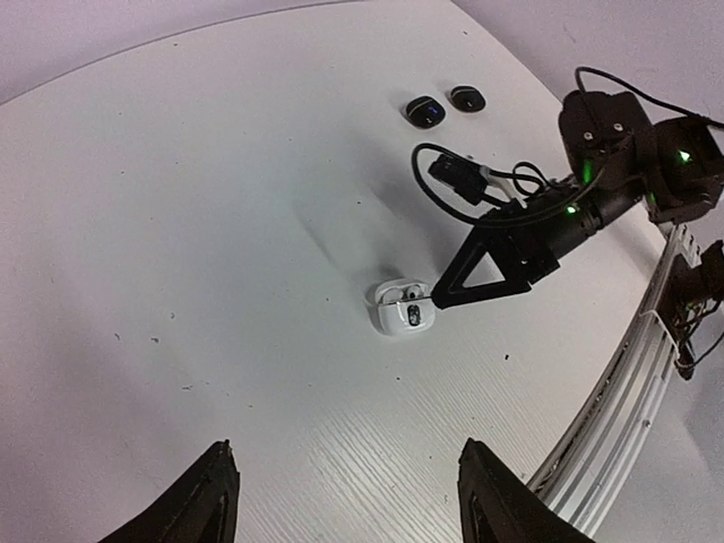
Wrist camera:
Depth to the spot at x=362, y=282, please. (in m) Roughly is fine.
0.36 meters or so.
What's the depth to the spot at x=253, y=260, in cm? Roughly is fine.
Depth: 34 centimeters.
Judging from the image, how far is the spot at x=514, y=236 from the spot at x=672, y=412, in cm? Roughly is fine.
Approximately 45 centimeters.
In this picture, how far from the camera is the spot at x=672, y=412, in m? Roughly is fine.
It's roughly 0.41 meters from the lens.
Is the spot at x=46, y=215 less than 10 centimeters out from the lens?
No.
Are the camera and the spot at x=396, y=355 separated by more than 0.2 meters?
Yes.
